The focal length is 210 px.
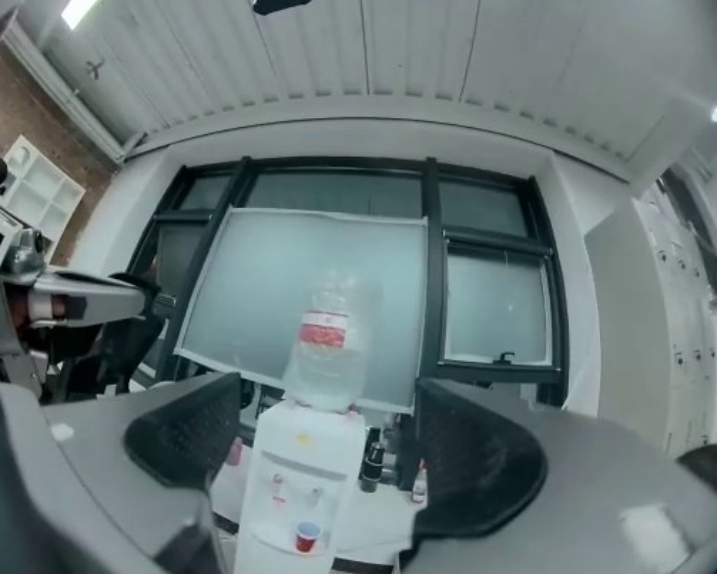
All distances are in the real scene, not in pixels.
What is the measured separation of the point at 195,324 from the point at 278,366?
2.378 feet

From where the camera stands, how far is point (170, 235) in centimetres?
160.5

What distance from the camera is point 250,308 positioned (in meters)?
1.331

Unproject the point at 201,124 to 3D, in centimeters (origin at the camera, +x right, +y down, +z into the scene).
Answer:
(-152.4, -164.0, 146.4)

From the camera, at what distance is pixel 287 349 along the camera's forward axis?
126.3cm

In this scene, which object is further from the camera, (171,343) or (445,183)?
(445,183)

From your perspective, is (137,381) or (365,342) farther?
(137,381)

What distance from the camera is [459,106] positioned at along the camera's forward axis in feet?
4.317

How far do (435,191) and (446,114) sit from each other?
627 millimetres

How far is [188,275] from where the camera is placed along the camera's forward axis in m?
1.315

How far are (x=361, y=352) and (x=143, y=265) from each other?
2301mm

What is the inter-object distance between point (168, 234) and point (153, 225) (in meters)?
0.217

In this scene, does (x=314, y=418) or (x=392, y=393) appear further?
(x=392, y=393)

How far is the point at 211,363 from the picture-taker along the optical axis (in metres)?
1.216

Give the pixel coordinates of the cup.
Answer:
[307, 536]

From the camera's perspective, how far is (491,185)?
166.4cm

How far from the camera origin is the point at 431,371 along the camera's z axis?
1.124 metres

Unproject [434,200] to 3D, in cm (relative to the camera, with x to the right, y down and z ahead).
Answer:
(54.7, -60.5, 144.3)
